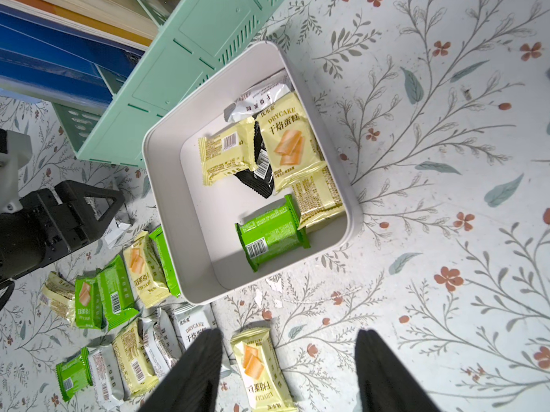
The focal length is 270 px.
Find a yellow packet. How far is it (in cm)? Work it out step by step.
Position in the image: (227, 150)
Edge pixels: (222, 131), (235, 173)
Span in pixels = sqrt((235 - 222)^2 + (173 - 131)^2) = 44 px
True span ≈ 4.5 cm
Depth = focal length * true span / span in pixels = 270 * 4.5 / 44 = 27.6 cm
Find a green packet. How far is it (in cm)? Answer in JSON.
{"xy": [119, 310], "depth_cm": 36.0}
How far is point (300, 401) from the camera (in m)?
0.271
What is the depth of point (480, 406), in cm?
21.0
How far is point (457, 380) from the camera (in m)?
0.218
